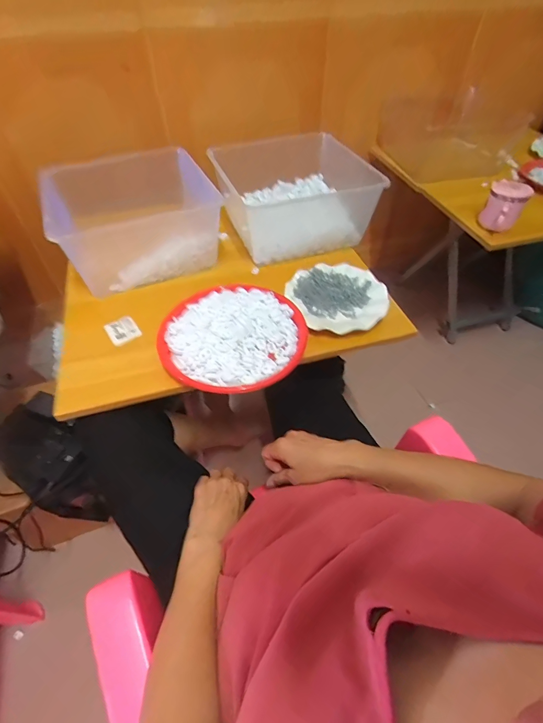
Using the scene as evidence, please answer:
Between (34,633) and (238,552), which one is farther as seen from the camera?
(34,633)

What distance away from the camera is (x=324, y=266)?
706 mm

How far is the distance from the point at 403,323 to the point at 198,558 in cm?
46.9

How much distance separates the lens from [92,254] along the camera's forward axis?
648 mm

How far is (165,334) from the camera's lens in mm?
594

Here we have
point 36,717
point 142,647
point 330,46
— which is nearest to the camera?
point 142,647

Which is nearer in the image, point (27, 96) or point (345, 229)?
point (345, 229)

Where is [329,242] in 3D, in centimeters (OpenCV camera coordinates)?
(12.0, -24.5, 75.3)

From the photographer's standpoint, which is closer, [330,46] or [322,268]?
[322,268]

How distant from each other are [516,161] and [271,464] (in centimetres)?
96.4

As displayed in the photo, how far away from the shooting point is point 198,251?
70.5cm

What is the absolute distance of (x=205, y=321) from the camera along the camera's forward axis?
58.3cm

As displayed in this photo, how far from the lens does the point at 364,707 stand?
20.4 centimetres

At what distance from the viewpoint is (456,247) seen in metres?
1.068

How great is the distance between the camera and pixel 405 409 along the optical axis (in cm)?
107.9

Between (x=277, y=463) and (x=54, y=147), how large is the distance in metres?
0.968

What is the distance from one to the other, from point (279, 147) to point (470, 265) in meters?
0.669

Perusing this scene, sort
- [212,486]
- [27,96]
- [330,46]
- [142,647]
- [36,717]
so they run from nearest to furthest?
[142,647]
[212,486]
[36,717]
[27,96]
[330,46]

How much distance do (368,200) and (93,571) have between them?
39.39 inches

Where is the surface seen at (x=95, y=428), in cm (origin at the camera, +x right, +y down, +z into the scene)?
(-28.0, 10.6, 58.6)

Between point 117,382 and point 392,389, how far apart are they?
776 mm

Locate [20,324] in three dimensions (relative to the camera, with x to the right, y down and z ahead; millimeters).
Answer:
(-756, -111, 1107)

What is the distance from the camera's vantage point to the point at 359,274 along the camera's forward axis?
68.0cm
